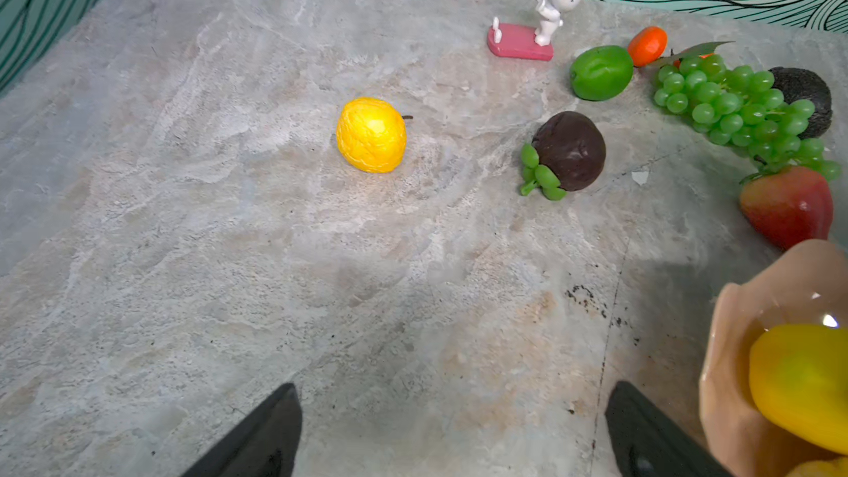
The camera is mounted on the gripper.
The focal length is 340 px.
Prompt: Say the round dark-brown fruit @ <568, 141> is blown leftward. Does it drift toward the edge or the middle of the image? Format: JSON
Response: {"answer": "the middle"}

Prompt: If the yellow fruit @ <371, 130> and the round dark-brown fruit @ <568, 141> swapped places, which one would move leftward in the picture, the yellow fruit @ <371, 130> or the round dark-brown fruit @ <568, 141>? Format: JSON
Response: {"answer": "the round dark-brown fruit"}

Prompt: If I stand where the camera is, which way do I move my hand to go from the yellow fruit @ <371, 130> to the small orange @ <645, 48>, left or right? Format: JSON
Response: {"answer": "right"}

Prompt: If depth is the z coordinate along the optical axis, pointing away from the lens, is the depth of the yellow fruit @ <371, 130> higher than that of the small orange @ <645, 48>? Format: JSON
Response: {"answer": "no"}

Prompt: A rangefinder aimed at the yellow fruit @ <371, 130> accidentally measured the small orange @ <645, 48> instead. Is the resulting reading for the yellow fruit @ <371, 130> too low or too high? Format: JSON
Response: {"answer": "too high"}

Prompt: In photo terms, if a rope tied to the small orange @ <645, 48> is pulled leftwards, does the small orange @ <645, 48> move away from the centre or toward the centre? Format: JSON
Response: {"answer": "toward the centre"}

